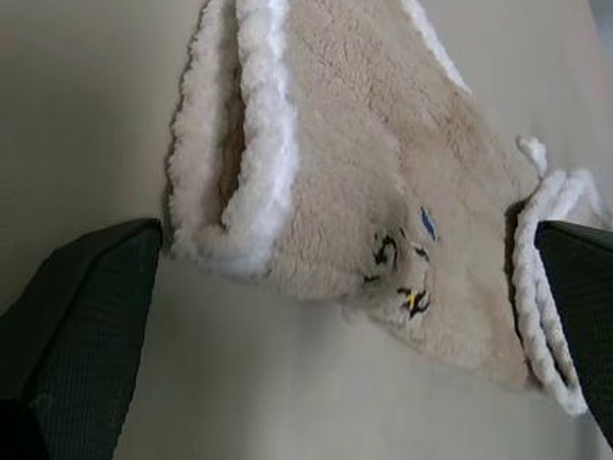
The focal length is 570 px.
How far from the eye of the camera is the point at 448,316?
181mm

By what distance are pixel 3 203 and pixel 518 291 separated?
0.694ft

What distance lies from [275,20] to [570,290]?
70 millimetres

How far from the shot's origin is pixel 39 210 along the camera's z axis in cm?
8.2

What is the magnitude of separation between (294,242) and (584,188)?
0.26 m

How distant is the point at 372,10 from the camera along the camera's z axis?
144 millimetres

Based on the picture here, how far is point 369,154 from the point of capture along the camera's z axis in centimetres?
13.3

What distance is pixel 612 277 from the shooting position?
0.08m

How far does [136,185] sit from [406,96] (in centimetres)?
9.3

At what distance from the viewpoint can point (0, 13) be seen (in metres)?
0.08

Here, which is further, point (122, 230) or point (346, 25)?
point (346, 25)

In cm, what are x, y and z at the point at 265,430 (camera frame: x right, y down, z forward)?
(-0.8, 4.1, 11.8)

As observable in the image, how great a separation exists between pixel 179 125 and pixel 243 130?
0.037ft

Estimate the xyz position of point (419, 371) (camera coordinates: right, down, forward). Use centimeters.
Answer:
(3.4, 4.3, 17.8)

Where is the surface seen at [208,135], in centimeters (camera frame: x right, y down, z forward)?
(-1.7, -1.7, 9.9)

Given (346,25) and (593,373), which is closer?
(593,373)

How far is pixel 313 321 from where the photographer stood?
0.433ft

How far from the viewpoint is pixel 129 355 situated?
0.08 meters

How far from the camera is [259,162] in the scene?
9.4 centimetres

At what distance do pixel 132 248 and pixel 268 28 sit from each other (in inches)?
1.93
